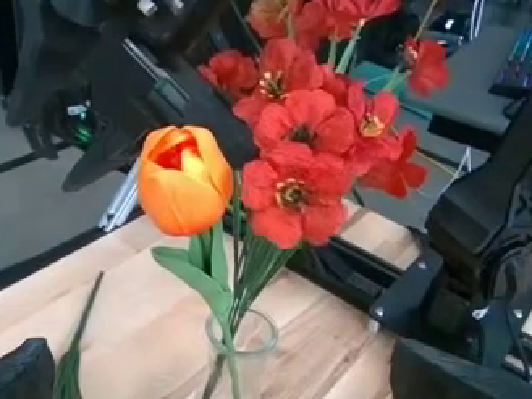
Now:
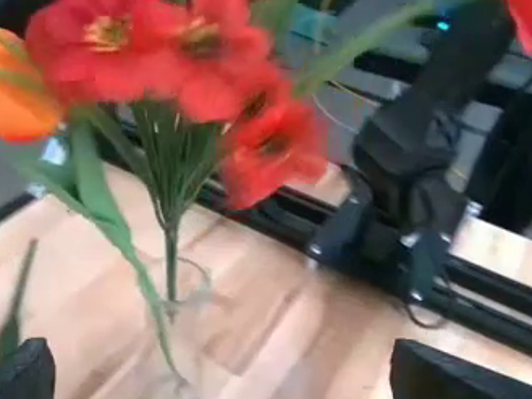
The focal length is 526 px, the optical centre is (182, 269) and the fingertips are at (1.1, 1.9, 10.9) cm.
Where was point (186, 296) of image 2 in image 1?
[252, 347]
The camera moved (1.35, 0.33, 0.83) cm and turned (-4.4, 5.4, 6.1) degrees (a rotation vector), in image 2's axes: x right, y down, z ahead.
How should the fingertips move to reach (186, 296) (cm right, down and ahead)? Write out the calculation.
In image 1: (252, 347)
Lens distortion: small
With the camera's turn undone = (252, 347) rotated by (4.4, -5.4, -6.1) degrees = (207, 301)
Shift in x = 207 - 186 = 21 px
Pixels from centre = 207 - 182 = 25 px
Depth = (focal length · move right - pixels from centre · move ahead) / shift = (526 · 1.35 - 25 · 0.83) / 21 = (710.1 - 20.75) / 21 = 689.35 / 21 = 32.8 cm
Right of the camera = (x - centre x) · depth / focal length = (186 - 182) · 32.8 / 526 = 0.2 cm
Down from the camera = (y - centre y) · depth / focal length = (296 - 269) · 32.8 / 526 = 1.7 cm
From the fingertips = (right, down, depth) - fingertips = (0.2, 1.7, 32.8) - (1.1, 1.9, 10.9) = (-0.9, -0.2, 21.9) cm
Between the fingers? no
